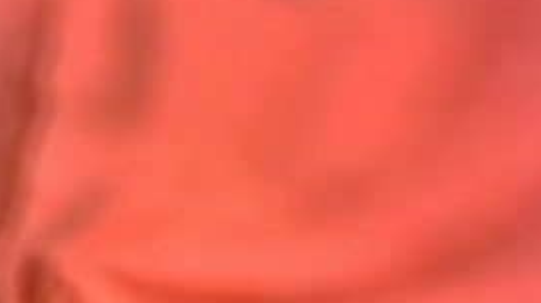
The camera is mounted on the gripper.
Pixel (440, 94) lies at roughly 18 centimeters from the camera.
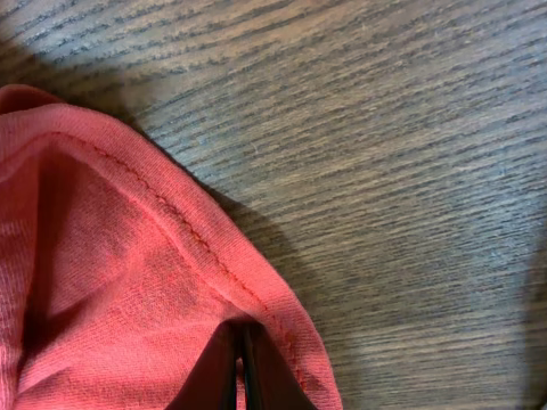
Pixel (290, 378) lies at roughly 6 centimeters from the camera.
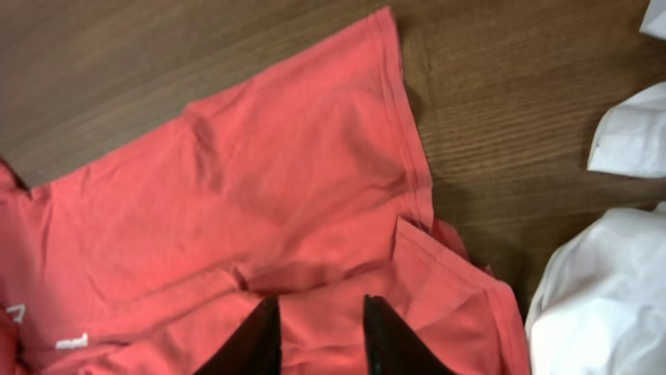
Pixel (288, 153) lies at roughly 25 centimeters from the camera.
